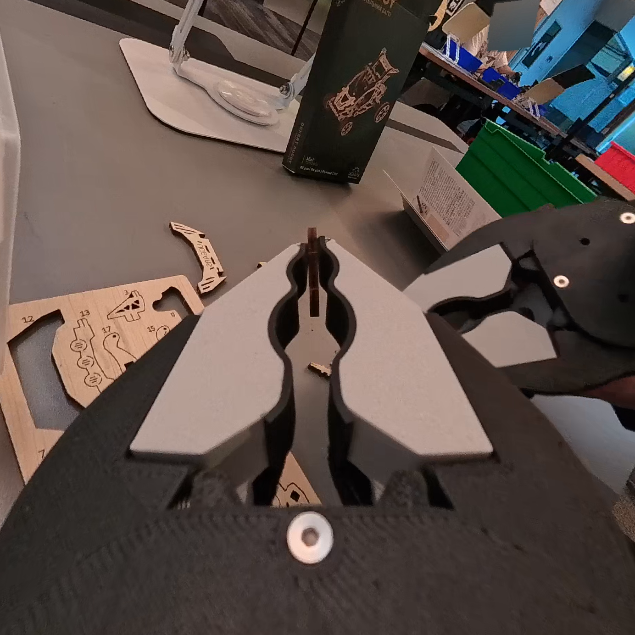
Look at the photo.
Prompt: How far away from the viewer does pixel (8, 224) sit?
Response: Approx. 0.087 m

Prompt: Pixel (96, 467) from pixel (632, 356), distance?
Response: Approx. 0.190 m

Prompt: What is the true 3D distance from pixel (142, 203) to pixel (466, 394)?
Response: Approx. 0.228 m

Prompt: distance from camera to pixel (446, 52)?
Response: Approx. 2.501 m

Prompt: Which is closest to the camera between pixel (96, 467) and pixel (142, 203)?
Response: Pixel (96, 467)

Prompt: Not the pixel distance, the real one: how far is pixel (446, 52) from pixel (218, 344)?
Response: Approx. 3.246 m

